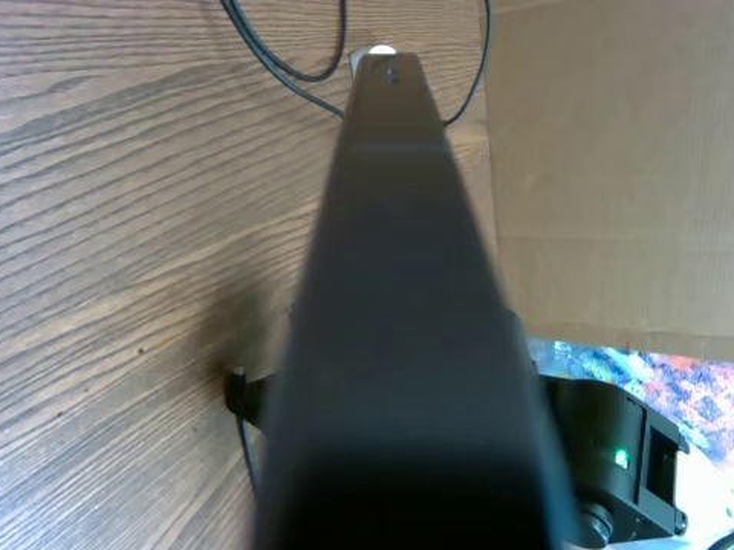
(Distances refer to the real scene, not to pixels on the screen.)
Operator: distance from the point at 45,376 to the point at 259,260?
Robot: Around 0.172 meters, point to point.
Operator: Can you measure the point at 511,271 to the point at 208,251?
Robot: About 0.694 meters, straight-line.
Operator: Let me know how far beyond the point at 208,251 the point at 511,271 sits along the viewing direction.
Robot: By about 0.573 meters.
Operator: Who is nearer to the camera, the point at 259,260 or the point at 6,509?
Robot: Pretty sure it's the point at 6,509.
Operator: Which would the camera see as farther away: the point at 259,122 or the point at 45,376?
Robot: The point at 259,122, by depth.
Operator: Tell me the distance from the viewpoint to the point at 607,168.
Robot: Around 0.787 meters.
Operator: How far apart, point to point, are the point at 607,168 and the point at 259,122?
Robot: It comes to 0.617 meters.
